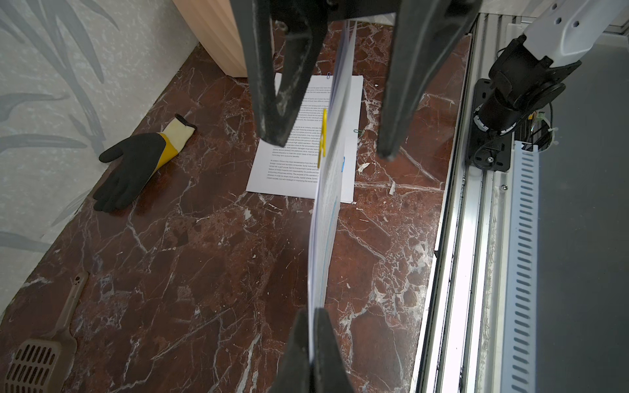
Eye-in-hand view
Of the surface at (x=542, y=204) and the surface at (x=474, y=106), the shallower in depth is the surface at (x=542, y=204).
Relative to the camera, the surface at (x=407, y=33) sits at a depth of 6.4 cm.
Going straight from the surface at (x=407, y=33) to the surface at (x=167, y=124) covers 62.0 cm.
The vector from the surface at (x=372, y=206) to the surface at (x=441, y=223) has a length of 11.8 cm.
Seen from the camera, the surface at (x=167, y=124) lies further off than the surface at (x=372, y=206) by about 13.1 cm.
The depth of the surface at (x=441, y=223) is 38.1 cm.
